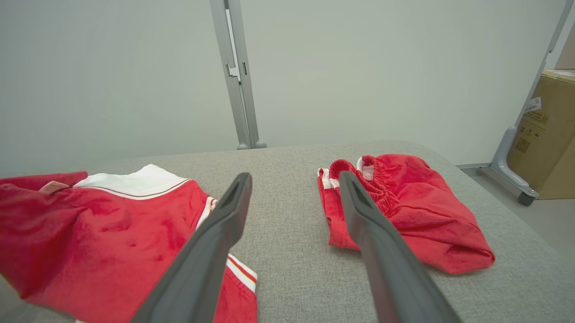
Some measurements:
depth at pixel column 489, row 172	85.5cm
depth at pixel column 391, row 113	69.9cm
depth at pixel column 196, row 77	60.7cm
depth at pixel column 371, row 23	56.3cm
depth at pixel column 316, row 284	20.2cm
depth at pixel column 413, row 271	6.1cm
